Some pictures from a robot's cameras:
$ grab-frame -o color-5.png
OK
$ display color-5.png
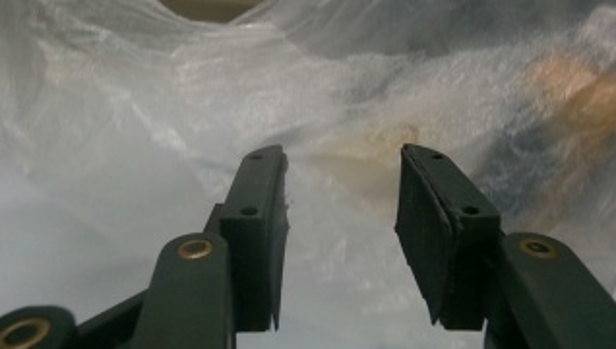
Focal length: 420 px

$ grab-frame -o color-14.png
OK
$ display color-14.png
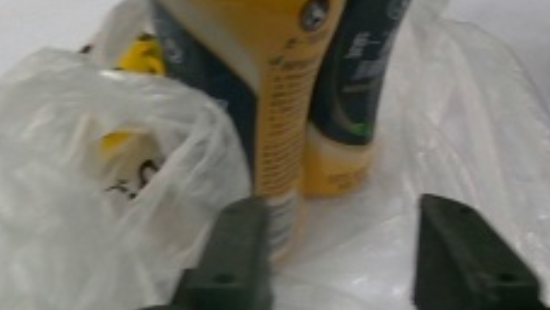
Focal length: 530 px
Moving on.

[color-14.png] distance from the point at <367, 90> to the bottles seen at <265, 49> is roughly 3 in
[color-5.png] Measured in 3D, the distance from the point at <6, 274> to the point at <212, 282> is 7 in.
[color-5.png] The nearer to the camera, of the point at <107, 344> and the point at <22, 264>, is the point at <107, 344>.
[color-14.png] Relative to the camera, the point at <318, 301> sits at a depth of 8 in.
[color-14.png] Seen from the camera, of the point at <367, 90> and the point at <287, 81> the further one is the point at <367, 90>.
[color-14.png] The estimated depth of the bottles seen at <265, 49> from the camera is 6 in.
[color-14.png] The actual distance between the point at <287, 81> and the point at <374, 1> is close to 2 in.
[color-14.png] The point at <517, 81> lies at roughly 14 in from the camera.
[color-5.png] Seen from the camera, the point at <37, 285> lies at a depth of 8 in.
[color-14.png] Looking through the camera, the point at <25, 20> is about 14 in away.
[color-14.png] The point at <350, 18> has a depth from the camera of 8 in.
